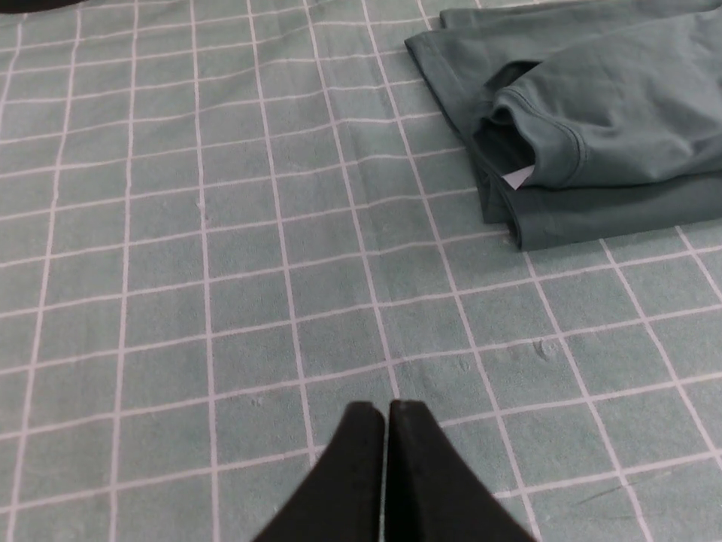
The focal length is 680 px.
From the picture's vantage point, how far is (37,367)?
374 millimetres

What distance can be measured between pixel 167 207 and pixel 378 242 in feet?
0.463

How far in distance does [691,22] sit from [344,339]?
1.086 ft

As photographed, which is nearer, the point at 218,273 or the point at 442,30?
the point at 218,273

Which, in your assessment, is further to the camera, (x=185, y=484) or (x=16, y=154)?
(x=16, y=154)

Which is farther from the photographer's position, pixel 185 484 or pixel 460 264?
pixel 460 264

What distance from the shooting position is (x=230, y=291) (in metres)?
0.399

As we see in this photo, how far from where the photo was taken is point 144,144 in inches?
19.06

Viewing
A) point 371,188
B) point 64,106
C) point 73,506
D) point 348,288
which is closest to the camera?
point 73,506

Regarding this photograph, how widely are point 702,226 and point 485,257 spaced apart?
135 millimetres

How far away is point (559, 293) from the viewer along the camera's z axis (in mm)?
386

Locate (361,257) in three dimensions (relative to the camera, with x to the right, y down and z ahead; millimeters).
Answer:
(0, -8, 410)

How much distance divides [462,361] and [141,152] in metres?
0.272

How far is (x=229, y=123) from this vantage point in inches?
19.41

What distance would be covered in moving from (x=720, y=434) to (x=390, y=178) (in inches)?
9.53

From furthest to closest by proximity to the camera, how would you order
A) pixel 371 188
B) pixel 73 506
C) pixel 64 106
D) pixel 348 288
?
pixel 64 106
pixel 371 188
pixel 348 288
pixel 73 506

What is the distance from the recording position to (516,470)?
0.323 m

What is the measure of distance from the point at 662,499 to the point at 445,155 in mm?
252

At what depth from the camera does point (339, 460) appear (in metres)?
0.093

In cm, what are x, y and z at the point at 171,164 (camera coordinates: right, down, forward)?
(-12.9, -7.3, 46.9)

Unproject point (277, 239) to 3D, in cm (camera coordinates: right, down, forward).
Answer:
(-5.2, -2.0, 42.3)

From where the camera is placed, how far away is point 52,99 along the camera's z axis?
1.707ft

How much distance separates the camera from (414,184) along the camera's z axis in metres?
0.447
